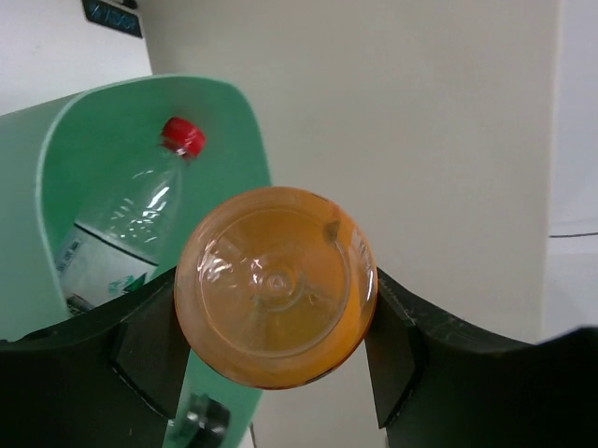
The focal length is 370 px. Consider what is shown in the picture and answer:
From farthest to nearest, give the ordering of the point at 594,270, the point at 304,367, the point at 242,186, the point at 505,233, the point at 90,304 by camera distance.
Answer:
the point at 594,270 > the point at 505,233 > the point at 242,186 > the point at 90,304 > the point at 304,367

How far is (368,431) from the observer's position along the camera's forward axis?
2.391 feet

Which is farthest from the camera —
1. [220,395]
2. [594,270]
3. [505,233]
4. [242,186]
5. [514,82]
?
[594,270]

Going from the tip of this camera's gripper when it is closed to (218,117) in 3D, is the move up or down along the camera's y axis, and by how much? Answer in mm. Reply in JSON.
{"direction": "up", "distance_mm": 99}

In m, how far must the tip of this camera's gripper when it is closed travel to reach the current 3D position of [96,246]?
0.141

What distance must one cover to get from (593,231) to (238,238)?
1.174m

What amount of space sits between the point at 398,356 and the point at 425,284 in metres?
0.547

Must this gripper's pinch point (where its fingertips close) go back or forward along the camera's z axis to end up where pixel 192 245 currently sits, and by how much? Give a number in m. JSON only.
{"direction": "back", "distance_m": 0.033}

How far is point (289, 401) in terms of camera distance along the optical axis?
2.509 ft

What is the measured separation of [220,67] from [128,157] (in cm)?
39.2

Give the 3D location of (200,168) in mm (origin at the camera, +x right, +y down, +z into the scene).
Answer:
(-75, -49, 301)

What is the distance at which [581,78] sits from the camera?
0.679 meters

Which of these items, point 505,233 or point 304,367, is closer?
point 304,367

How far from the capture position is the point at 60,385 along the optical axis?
2.39 inches

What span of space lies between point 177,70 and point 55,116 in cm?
54.6

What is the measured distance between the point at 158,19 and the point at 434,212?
1.755ft

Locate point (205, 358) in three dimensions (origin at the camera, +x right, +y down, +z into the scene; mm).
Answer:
(-25, 37, 104)

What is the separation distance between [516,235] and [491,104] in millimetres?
194

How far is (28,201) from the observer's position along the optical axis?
0.366 ft

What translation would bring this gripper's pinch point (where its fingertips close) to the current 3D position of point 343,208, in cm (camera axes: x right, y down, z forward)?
(8.9, -4.8, 45.1)

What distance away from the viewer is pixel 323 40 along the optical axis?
52.9 cm

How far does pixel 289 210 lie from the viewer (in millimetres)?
118

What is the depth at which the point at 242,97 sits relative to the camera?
25.6 cm

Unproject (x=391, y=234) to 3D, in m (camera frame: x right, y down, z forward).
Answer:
(0.160, 0.012, 0.592)

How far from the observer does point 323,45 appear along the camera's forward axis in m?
0.531

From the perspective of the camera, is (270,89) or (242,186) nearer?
(242,186)
